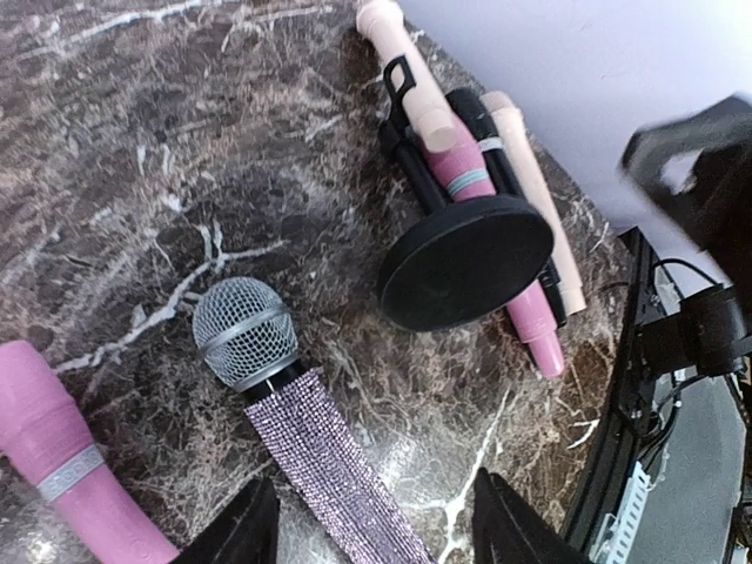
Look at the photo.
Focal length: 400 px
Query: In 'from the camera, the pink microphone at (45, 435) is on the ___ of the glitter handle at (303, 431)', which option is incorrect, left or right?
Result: Right.
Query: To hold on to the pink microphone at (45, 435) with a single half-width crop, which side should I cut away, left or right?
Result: Right.
